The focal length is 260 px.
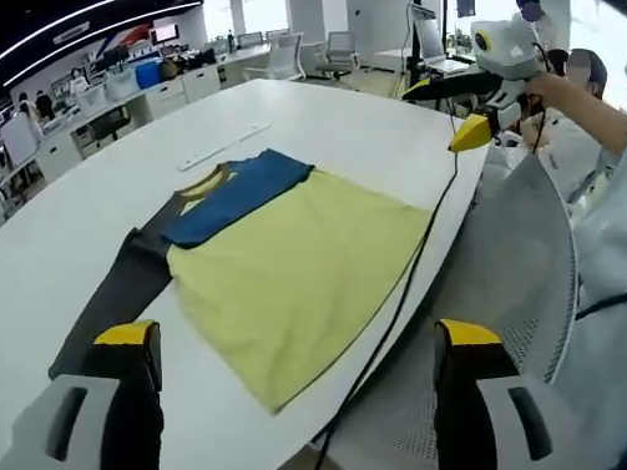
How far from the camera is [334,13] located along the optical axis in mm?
3145

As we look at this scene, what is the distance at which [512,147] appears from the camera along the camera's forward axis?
90.8 cm

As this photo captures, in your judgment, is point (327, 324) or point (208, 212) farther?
point (208, 212)

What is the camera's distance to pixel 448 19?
1.128m

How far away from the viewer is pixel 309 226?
41.3 cm

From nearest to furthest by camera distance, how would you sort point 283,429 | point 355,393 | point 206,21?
point 283,429 → point 355,393 → point 206,21

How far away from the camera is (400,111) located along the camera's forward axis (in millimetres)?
753

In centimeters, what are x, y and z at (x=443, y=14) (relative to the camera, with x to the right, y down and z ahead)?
(90.2, -141.0, 111.2)

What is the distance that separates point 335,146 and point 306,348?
465 mm

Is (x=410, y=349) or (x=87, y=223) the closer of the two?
(x=410, y=349)

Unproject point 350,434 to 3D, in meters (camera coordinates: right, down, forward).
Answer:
(0.041, 0.203, 0.209)

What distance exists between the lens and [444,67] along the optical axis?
733 mm

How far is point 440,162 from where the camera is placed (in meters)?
0.527

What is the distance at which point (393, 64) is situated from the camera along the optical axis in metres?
4.071

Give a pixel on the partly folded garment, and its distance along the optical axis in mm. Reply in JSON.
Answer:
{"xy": [284, 266], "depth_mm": 359}

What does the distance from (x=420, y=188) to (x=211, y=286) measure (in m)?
0.397

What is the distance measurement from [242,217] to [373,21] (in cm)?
519.2

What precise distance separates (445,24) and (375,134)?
1.441 meters
